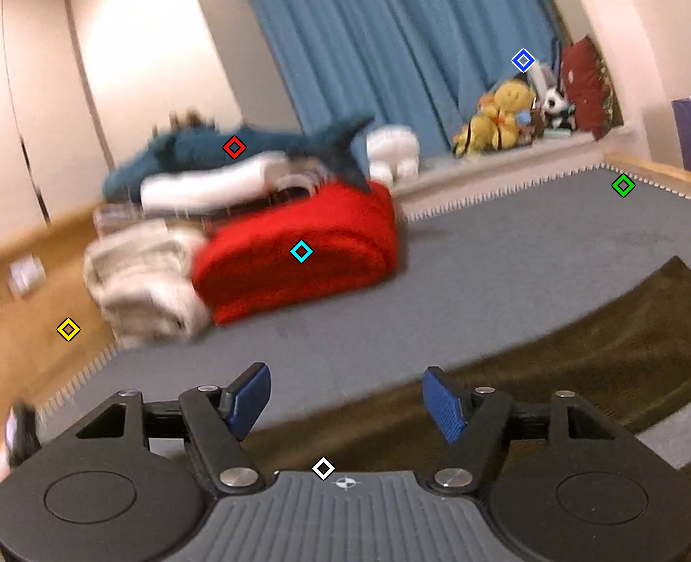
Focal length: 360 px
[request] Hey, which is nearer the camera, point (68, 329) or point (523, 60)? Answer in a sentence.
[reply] When point (68, 329) and point (523, 60) are compared by distance to the camera, the closer is point (68, 329).
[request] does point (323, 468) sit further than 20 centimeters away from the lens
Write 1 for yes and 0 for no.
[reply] 1
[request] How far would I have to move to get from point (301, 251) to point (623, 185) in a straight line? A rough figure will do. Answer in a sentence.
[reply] The direct distance between point (301, 251) and point (623, 185) works out to 99 centimeters.
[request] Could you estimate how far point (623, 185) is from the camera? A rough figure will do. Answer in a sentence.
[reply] From the viewpoint of this photo, point (623, 185) is 86 centimeters away.
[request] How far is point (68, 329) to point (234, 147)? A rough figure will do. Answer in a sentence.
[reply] In the real scene, point (68, 329) and point (234, 147) are separated by 95 centimeters, point to point.
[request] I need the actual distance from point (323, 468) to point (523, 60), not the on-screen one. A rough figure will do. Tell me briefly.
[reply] As the crow flies, point (323, 468) to point (523, 60) is 207 centimeters.
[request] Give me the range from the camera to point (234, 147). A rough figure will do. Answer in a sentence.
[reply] Seen from the camera, point (234, 147) lies at a depth of 109 centimeters.
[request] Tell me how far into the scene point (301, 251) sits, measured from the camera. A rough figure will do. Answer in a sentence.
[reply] From where the picture was taken, point (301, 251) is about 90 centimeters away.
